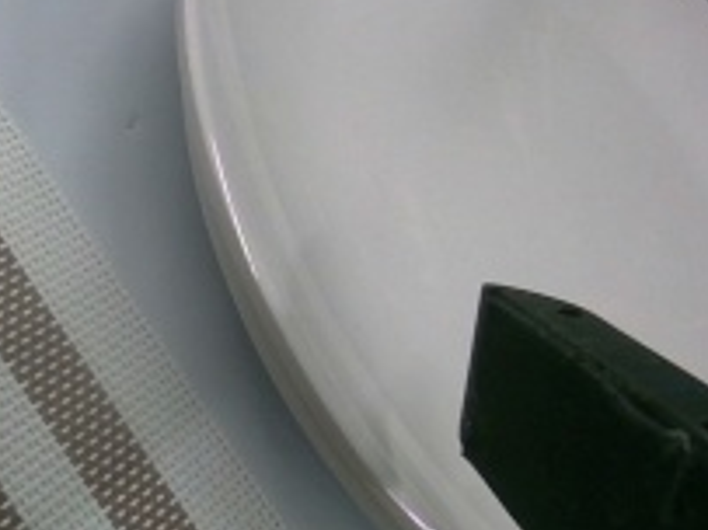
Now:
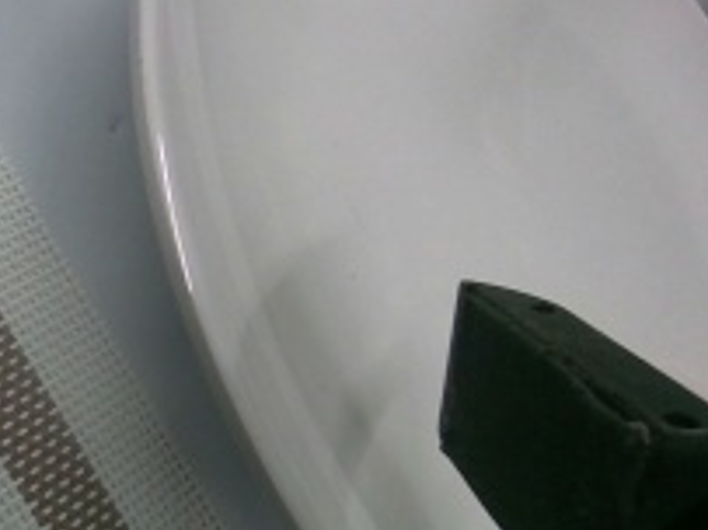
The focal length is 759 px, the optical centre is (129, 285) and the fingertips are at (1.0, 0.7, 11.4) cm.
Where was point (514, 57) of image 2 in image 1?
[519, 43]
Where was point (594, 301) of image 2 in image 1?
[614, 277]
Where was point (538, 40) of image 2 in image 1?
[541, 25]
